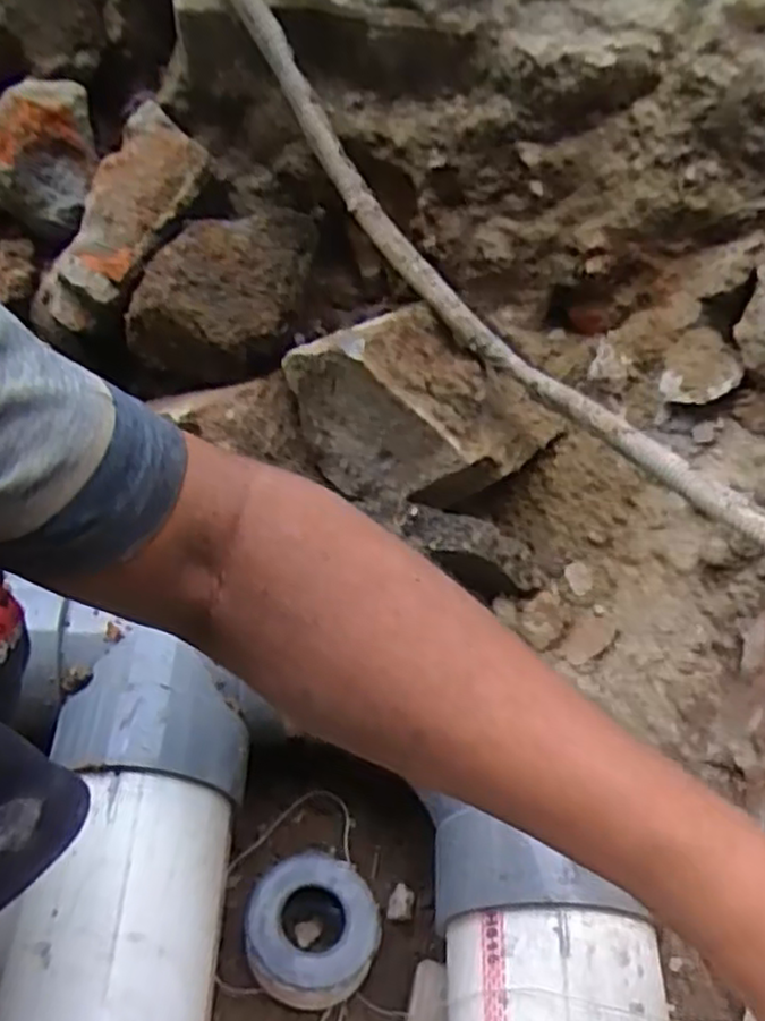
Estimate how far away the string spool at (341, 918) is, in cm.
55.6
